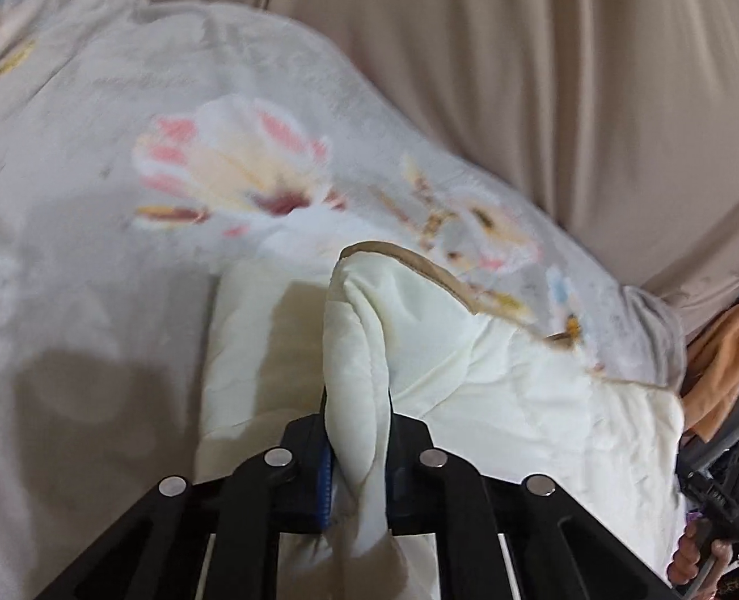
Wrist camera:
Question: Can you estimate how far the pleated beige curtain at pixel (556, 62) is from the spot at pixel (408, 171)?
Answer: 27.4 cm

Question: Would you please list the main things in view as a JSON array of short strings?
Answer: ["black gripper jaws", "quilted cream fabric with brown edging", "grey floral-patterned fabric", "beige draped fabric", "orange-brown cloth", "hand holding a black object"]

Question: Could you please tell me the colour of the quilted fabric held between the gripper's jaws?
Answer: The quilted fabric is creamy white.

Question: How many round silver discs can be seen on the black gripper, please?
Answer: There are four round silver discs on the gripper.

